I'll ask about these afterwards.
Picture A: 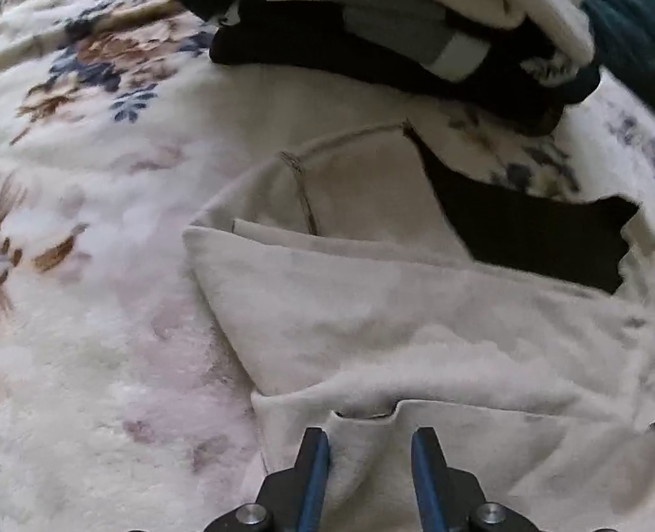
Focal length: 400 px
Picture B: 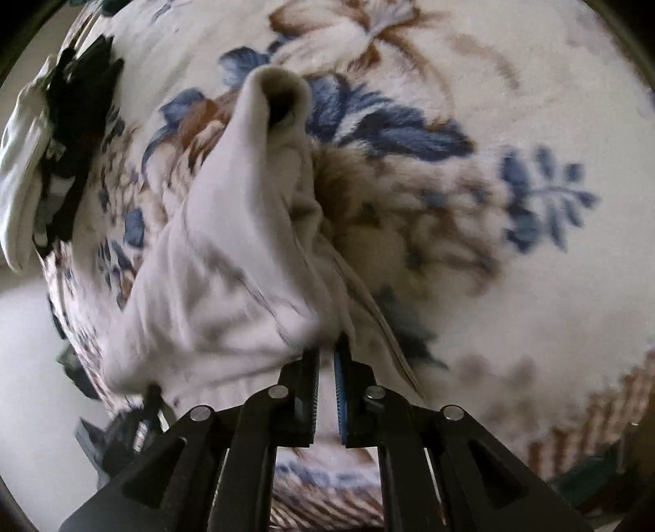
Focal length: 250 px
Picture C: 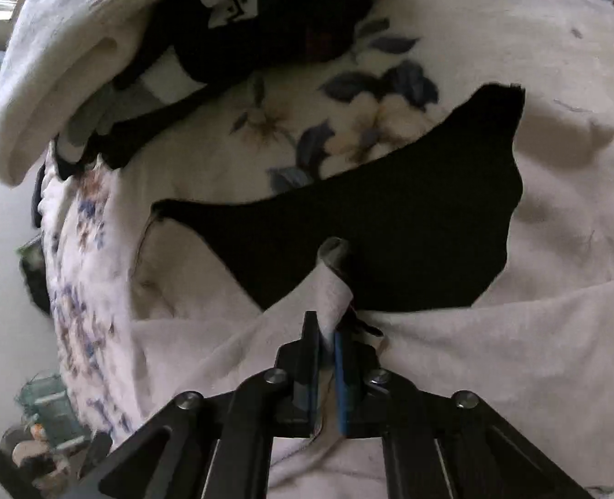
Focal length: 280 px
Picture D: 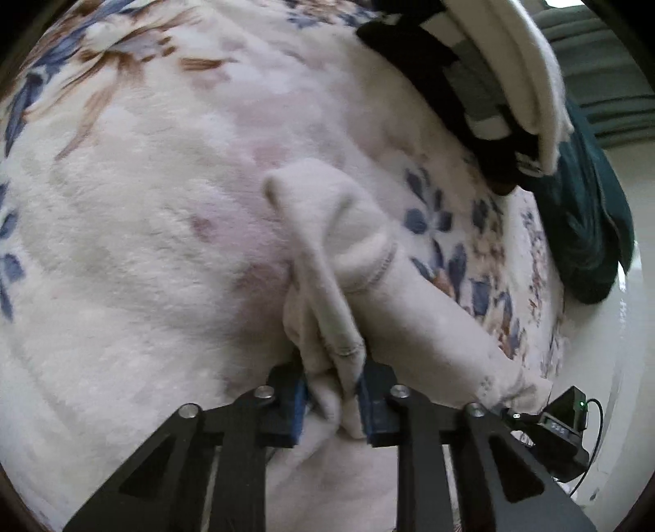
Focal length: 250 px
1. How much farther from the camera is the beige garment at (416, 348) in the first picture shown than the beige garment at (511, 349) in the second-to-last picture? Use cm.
5.5
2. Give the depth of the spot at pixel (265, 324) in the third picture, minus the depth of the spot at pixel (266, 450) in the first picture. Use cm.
2.8
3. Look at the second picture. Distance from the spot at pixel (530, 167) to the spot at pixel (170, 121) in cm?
27.1
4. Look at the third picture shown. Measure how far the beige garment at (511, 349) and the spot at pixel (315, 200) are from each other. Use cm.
12.8
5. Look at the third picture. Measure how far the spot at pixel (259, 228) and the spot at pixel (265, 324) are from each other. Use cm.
5.7
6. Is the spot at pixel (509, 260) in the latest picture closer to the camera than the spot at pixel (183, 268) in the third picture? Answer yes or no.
No.
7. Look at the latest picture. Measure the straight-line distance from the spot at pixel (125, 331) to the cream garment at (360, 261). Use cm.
9.4
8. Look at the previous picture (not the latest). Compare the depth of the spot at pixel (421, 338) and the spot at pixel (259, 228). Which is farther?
spot at pixel (259, 228)
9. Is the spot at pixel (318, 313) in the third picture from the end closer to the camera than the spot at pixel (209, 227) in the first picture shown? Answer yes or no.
Yes.
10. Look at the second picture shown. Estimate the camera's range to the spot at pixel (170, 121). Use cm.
16.1
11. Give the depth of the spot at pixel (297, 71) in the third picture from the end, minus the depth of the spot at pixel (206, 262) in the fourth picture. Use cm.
3.3
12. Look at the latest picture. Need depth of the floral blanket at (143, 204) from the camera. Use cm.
7.5
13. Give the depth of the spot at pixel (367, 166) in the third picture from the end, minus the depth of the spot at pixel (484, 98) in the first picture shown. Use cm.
-12.2
